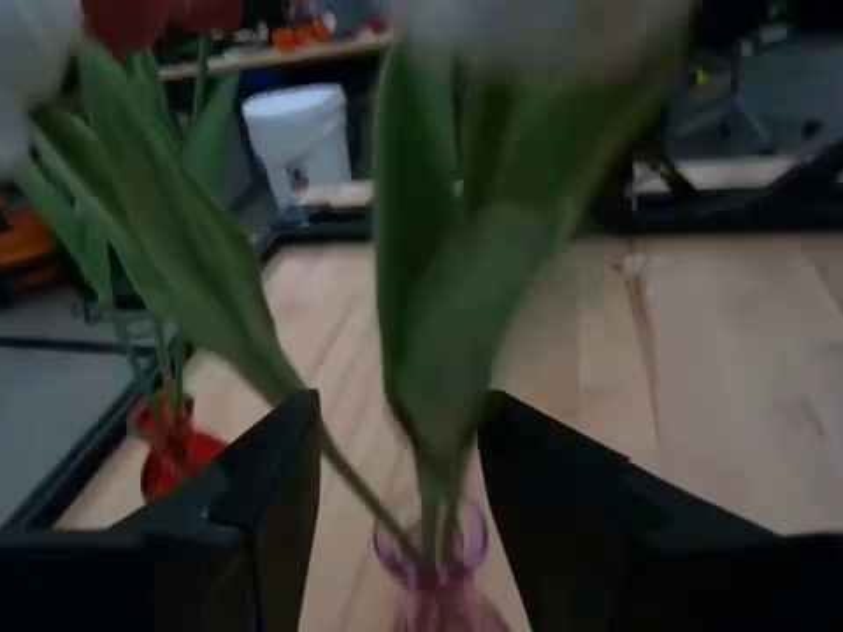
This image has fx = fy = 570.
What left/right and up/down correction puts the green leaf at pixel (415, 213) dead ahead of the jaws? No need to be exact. right: 0 cm, then up: 4 cm
